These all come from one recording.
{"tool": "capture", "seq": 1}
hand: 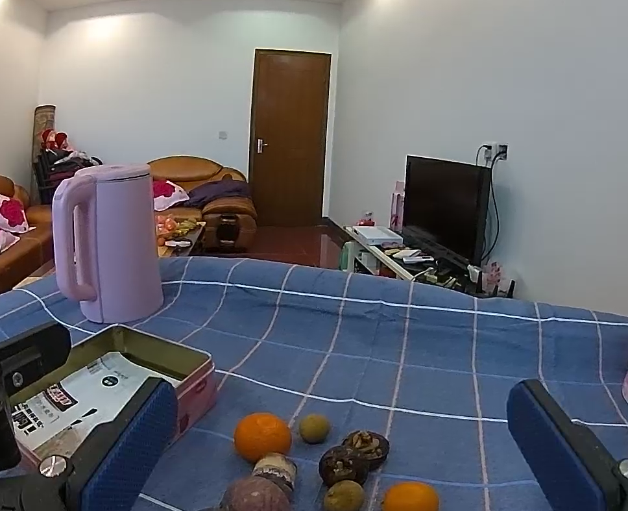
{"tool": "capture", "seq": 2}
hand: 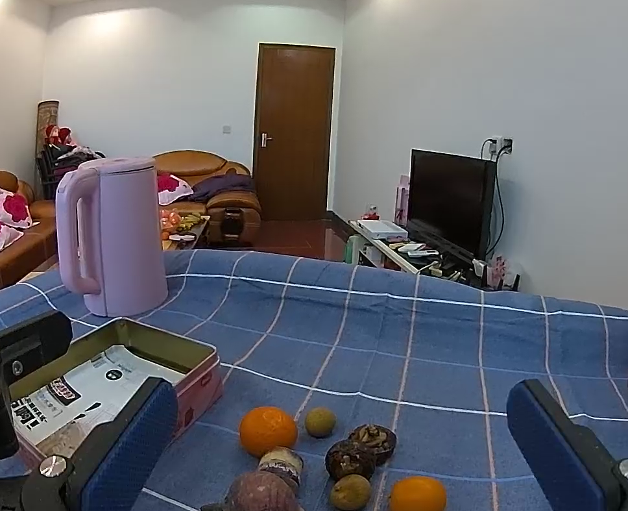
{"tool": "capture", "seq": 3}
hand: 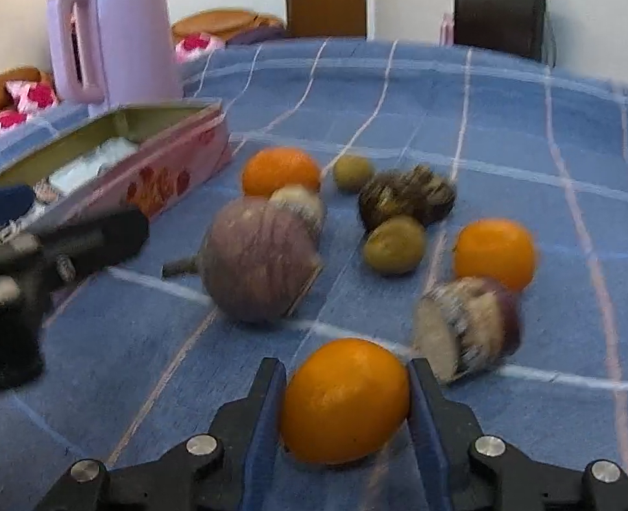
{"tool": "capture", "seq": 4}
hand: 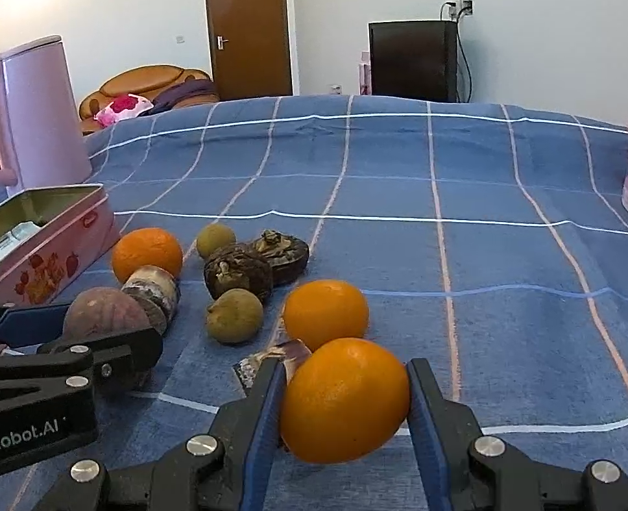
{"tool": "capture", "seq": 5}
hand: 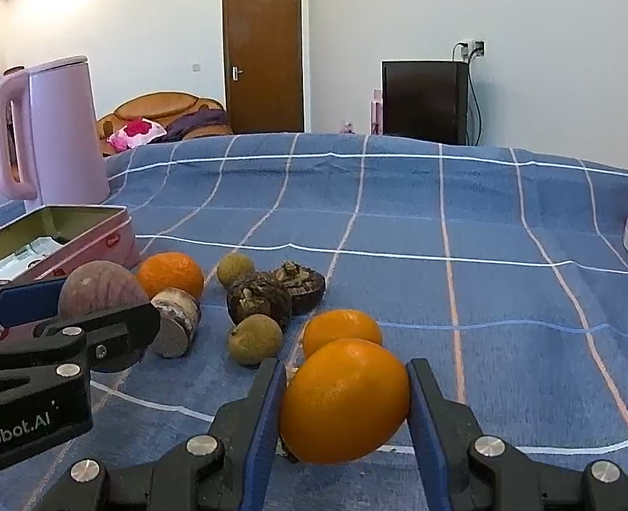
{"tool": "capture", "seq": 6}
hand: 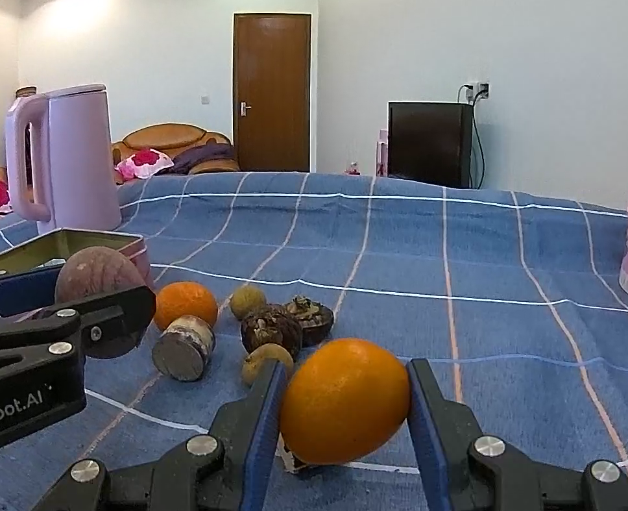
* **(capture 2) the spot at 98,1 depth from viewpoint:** 135.4 inches.
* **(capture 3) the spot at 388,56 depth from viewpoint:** 16.2 inches.
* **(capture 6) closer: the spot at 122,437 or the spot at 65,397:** The spot at 65,397.
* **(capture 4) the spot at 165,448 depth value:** 5.6 inches.
